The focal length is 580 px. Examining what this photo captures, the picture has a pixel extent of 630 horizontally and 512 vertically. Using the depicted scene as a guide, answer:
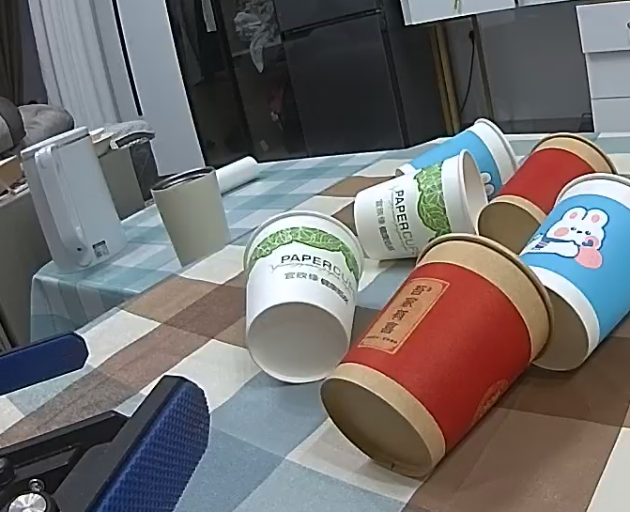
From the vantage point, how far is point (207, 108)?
3072 millimetres

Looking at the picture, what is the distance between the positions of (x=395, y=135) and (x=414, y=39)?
406 millimetres

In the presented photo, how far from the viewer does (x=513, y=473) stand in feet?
0.67

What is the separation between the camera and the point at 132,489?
84 mm

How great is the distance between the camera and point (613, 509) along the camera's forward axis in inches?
6.73

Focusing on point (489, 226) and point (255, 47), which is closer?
point (489, 226)

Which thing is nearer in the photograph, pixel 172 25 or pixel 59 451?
pixel 59 451

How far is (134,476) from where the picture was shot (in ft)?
0.28

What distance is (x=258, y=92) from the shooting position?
9.188ft

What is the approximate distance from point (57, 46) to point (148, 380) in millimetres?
3412

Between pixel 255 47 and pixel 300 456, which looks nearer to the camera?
pixel 300 456

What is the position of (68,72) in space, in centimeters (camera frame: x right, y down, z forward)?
(-157.3, -107.3, 320.5)

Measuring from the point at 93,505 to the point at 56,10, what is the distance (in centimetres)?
369.6

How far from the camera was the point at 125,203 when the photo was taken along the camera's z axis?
1.33 m

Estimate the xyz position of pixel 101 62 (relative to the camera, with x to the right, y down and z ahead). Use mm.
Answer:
(-1395, -1169, 3329)

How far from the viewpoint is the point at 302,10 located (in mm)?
2240

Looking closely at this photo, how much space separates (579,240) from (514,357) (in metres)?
0.07

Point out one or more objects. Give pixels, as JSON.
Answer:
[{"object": "blue-and-white cup", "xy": [480, 153]}]
